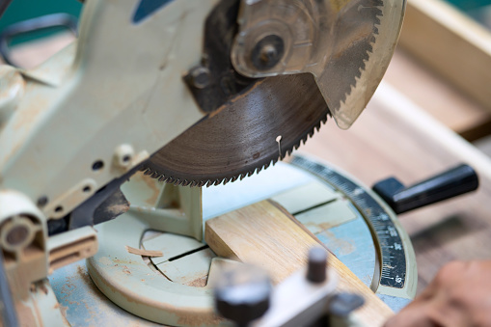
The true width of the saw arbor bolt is 3.3 centimetres.
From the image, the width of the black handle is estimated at 2.9 centimetres.
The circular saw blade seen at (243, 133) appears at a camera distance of 95.5 centimetres.
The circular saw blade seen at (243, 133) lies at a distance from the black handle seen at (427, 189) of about 34.6 centimetres.
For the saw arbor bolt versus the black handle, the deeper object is the black handle.
